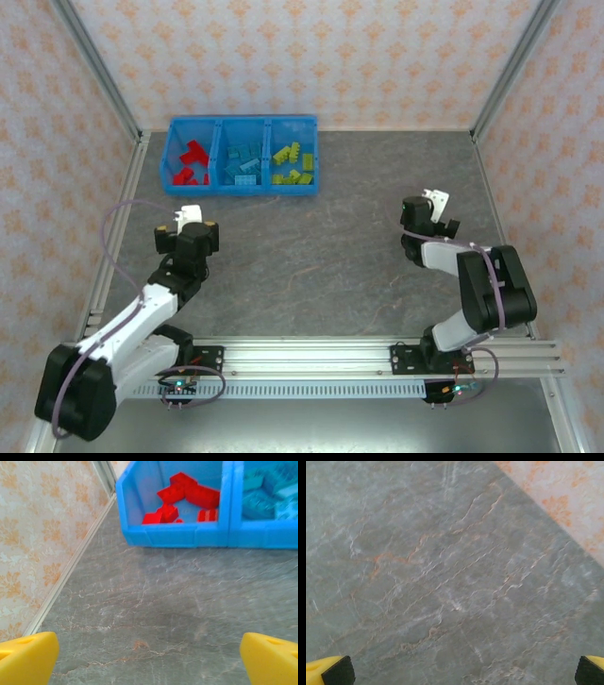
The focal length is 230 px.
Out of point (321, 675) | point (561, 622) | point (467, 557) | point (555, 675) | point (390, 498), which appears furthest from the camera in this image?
point (390, 498)

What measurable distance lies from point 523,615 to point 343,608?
0.473 feet

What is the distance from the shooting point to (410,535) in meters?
0.226

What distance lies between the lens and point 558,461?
0.974 feet

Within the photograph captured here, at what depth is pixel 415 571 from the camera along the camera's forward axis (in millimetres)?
202

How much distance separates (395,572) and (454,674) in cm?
9.7

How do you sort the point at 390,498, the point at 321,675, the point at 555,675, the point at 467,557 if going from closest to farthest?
the point at 321,675 < the point at 555,675 < the point at 467,557 < the point at 390,498

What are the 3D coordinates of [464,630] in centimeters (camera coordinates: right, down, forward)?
(0.7, 4.5, 17.5)

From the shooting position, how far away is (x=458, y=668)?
6.21 inches

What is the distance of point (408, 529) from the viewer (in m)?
0.231

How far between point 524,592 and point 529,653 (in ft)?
0.186

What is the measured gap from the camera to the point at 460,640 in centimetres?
17.0

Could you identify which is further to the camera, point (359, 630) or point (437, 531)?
point (437, 531)

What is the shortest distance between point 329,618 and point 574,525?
0.315m

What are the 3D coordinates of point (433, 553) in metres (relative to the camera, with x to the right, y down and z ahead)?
(-0.020, -0.019, 0.217)

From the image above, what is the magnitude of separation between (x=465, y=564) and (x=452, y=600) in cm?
4.2

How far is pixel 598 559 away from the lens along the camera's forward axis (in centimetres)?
30.1

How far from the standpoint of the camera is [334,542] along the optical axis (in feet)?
0.682

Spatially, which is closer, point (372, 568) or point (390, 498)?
point (372, 568)

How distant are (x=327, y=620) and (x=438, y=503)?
0.166m

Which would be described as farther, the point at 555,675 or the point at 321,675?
the point at 555,675

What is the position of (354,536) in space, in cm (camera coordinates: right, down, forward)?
(-9.3, -3.4, 21.6)

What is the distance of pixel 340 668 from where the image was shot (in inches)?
3.35
